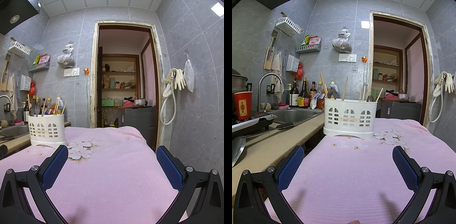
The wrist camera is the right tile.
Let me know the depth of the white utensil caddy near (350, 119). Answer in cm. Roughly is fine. 34 cm, roughly.
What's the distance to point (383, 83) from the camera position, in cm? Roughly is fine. That's 212 cm.
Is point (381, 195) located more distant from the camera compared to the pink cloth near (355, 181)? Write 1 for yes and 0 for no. 0
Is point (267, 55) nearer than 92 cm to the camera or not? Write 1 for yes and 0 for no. 1
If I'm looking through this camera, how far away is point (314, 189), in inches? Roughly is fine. 5 in or so.
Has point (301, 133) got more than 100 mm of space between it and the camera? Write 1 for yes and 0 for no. 1
